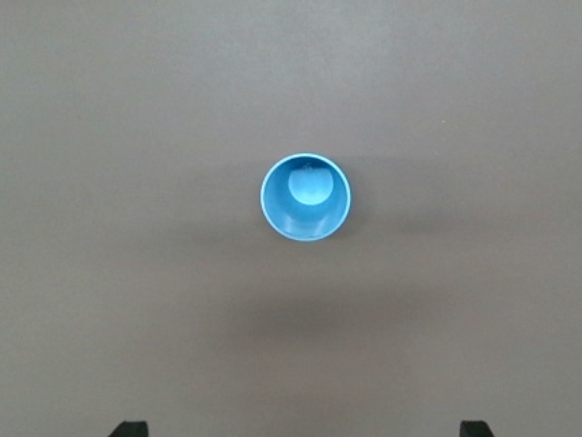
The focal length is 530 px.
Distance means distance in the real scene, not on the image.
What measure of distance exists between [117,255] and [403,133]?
339 millimetres

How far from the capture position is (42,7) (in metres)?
0.546

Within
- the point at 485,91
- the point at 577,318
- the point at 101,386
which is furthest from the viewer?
the point at 101,386

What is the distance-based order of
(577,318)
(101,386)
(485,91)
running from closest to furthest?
(485,91), (577,318), (101,386)

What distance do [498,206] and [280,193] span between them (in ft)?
0.773

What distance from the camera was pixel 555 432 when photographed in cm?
60.5

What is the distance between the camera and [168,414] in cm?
63.8

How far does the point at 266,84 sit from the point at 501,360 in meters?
0.408

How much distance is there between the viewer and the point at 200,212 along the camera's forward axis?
58.0 cm

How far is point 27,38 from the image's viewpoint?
55.4 centimetres

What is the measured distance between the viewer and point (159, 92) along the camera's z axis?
0.555 meters

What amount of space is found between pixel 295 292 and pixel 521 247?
0.257 m

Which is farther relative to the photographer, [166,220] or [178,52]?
[166,220]

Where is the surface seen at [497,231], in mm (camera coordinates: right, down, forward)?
(226, 14, 558)

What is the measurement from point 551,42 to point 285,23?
0.269 metres

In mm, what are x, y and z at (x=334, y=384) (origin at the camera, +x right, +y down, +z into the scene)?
(52, 196, 613)

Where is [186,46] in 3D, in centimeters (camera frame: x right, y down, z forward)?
(-10.4, -17.2, 54.3)

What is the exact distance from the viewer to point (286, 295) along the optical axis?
0.593 metres

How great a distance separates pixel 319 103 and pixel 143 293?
288 millimetres

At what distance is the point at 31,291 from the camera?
2.017ft

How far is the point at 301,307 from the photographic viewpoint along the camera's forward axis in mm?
595

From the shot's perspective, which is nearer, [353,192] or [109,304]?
[353,192]

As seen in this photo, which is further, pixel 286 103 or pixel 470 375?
pixel 470 375
